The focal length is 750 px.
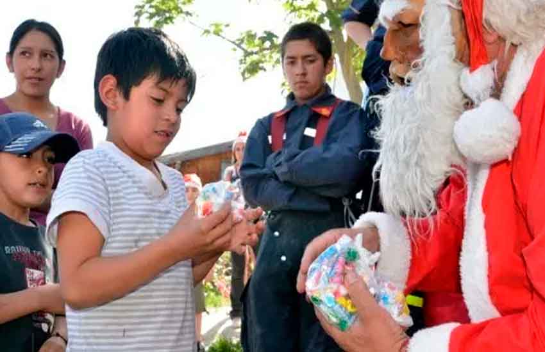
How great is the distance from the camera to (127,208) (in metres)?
2.23

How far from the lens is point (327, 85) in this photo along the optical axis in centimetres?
429

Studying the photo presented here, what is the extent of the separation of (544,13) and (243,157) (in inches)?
101

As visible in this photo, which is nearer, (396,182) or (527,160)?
(527,160)

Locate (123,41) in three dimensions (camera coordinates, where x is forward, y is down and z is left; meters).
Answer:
(2.46, -0.44, 0.49)

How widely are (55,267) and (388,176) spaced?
1.54 metres

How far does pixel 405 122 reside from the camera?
2031 millimetres

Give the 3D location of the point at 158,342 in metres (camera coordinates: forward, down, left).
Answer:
(2.27, 0.51, 0.35)

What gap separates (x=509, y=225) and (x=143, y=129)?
1.18 metres

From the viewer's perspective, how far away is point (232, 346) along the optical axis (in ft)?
21.9

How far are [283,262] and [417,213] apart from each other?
5.57ft

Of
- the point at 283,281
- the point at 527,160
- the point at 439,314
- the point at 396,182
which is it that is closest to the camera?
the point at 527,160

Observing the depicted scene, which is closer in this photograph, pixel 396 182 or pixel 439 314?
pixel 396 182

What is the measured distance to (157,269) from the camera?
2.12 m

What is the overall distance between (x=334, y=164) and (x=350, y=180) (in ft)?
0.39

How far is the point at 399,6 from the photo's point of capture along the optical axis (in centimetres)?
230

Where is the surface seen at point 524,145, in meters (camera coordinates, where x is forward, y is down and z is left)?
(1.65, -0.07, -0.56)

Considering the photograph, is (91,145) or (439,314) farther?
(91,145)

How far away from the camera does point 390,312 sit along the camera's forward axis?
180 cm

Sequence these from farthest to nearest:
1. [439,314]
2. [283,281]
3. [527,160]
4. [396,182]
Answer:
[283,281]
[439,314]
[396,182]
[527,160]

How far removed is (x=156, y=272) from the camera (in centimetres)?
213

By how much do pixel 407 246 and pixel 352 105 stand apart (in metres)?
1.93

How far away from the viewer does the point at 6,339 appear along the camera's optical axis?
263 cm
